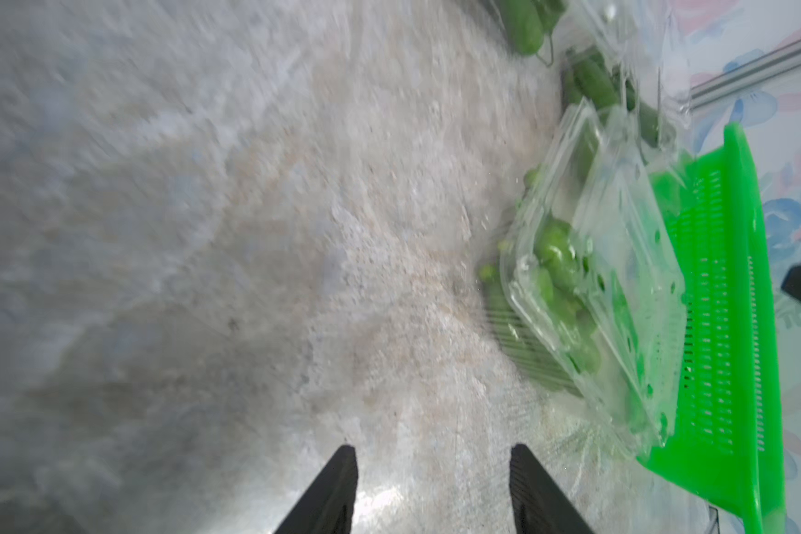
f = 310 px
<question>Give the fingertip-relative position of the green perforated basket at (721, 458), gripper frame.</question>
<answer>Head 9.3 inches to the right, 5.8 inches down and 4.0 inches forward.</answer>
